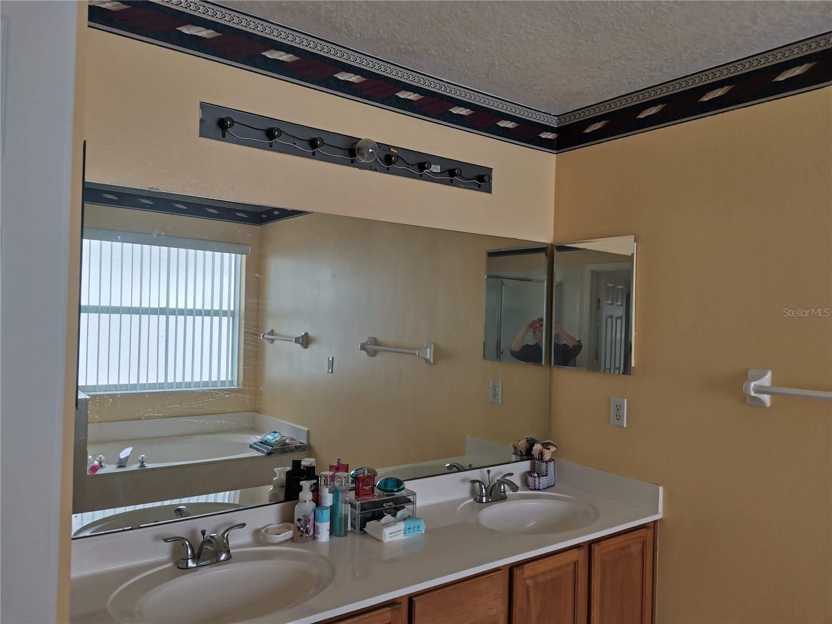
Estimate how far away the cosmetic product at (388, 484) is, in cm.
220.5
